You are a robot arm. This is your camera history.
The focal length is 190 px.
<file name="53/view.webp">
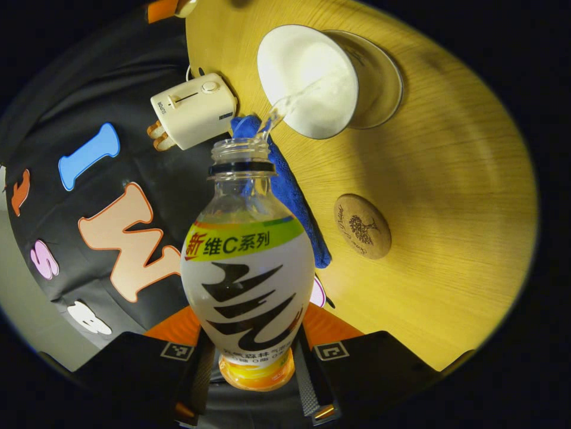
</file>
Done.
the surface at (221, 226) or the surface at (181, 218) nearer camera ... the surface at (221, 226)
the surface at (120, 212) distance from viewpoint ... 46.2cm
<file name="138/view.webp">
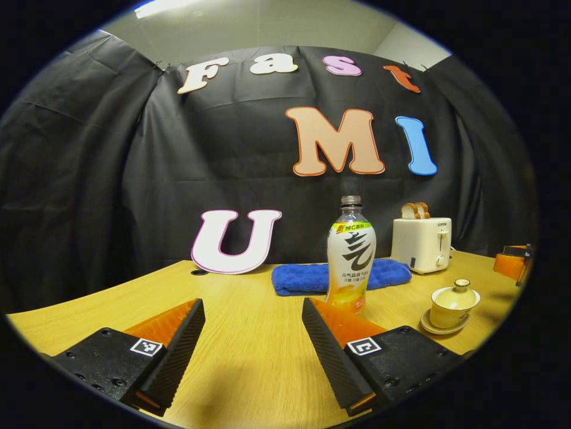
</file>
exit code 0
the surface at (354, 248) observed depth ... 21.4cm
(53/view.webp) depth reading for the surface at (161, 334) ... 6.6cm
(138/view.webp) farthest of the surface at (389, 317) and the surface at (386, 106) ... the surface at (386, 106)
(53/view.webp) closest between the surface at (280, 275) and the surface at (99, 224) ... the surface at (280, 275)
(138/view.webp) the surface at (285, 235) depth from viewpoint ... 75.0cm
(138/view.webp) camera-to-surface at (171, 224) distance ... 69.0cm
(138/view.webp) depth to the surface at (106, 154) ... 48.9cm
